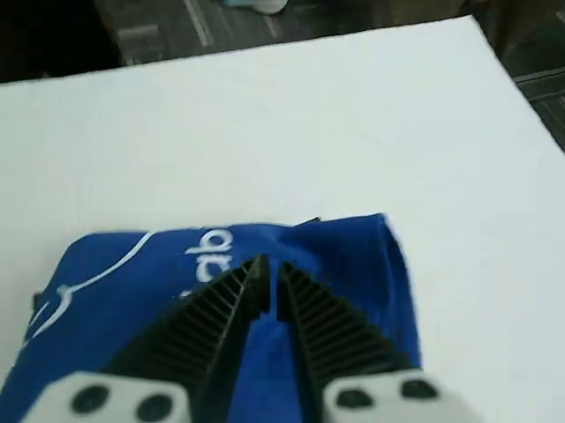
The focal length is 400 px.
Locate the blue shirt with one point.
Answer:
(177,292)

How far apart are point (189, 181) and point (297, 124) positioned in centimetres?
9.0

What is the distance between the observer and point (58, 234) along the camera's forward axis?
9.75 inches

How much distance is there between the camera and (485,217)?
287mm

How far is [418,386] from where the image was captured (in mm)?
77

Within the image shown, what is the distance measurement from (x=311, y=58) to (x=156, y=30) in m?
1.034

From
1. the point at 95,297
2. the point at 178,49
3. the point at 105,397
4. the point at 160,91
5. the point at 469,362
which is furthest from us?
the point at 178,49

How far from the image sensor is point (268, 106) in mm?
302

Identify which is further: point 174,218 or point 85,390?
point 174,218

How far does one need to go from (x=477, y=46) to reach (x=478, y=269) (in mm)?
202

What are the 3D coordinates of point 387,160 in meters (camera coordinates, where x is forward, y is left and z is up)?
(0.296, -0.071, 0.038)

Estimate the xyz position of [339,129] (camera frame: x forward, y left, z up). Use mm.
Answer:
(301, -37, 63)

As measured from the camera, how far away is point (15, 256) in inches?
9.43

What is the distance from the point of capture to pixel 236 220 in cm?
26.5

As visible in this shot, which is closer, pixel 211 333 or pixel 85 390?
pixel 85 390

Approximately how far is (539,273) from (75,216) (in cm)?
31.1

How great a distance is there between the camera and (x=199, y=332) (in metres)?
0.095

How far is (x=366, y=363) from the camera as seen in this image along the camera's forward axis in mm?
86
